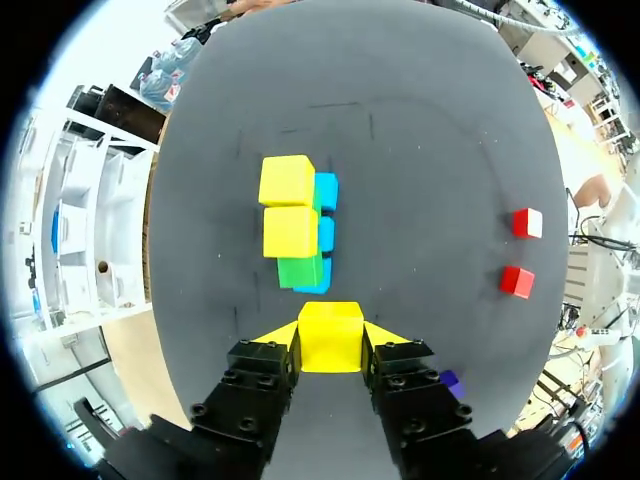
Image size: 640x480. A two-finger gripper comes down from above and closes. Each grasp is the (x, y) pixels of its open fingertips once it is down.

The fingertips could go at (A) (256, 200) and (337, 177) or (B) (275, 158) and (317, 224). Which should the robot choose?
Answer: A

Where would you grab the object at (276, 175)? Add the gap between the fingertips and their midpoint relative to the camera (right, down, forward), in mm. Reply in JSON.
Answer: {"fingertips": [[263, 215], [332, 207]], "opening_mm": 55, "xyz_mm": [-25, -25, 157]}

